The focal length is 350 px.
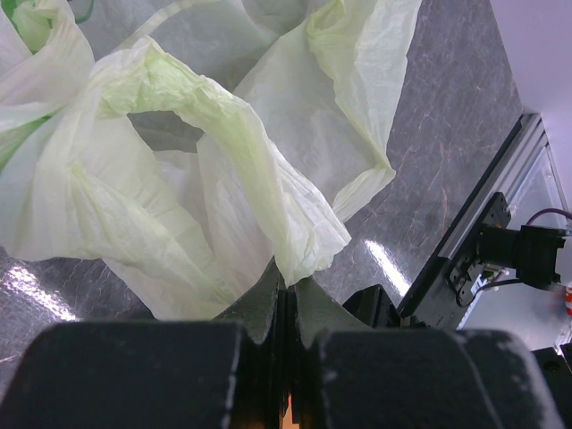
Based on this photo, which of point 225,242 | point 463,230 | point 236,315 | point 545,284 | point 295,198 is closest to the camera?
point 236,315

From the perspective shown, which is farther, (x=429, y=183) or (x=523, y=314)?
(x=523, y=314)

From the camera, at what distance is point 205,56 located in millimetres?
313

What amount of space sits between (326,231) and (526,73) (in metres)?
0.711

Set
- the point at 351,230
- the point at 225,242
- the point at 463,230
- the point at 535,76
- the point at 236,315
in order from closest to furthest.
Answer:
the point at 236,315 → the point at 225,242 → the point at 351,230 → the point at 463,230 → the point at 535,76

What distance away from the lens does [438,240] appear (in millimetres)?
541

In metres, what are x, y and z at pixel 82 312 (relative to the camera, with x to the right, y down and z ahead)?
(-0.169, 0.078, 0.280)

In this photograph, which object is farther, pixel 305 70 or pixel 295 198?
pixel 305 70

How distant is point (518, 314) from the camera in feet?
2.374

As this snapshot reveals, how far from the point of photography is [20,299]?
257 millimetres

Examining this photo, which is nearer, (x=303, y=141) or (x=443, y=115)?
(x=303, y=141)

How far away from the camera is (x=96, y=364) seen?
3.1cm

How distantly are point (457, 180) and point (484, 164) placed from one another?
0.086 metres

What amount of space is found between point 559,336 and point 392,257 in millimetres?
695

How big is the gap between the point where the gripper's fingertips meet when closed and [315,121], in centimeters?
16.3

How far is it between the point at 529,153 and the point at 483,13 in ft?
0.934

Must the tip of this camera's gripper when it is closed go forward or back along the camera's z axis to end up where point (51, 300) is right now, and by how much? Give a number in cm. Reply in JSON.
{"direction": "forward", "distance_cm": 11.8}

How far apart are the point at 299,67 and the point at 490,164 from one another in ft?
1.557

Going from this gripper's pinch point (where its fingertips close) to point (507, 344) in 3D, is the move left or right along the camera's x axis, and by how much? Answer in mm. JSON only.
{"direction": "right", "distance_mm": 22}

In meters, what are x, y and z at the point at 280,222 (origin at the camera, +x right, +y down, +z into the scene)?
(-0.004, 0.002, 0.118)

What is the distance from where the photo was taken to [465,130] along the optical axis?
55.2 centimetres

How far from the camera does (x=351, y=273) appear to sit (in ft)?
1.453

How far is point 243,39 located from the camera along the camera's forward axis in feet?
1.053

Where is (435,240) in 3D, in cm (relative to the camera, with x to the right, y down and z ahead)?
(22.1, 3.9, 53.6)

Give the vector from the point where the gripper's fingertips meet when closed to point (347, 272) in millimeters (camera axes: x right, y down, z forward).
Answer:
(72, 52, 289)

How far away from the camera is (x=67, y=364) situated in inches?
1.24

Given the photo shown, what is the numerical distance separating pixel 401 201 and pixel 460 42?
0.268 metres
